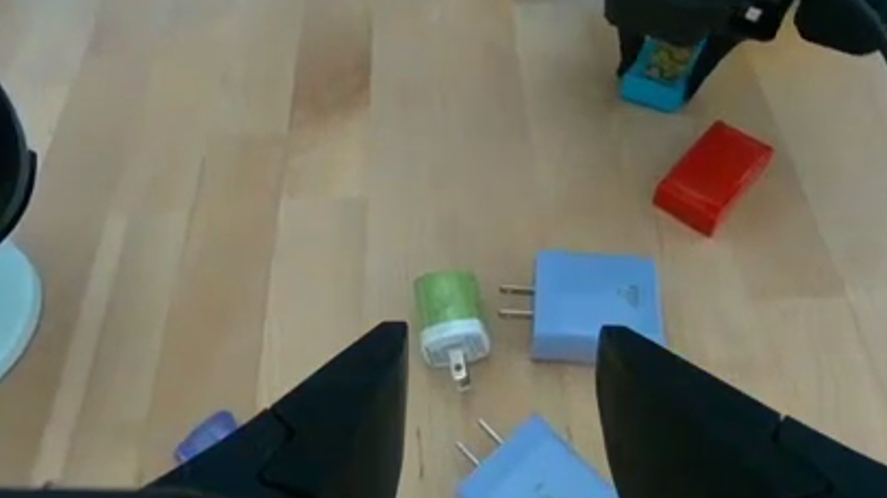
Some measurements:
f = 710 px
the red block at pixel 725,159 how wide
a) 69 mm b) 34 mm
b)
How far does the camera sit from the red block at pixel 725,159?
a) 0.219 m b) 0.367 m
b)
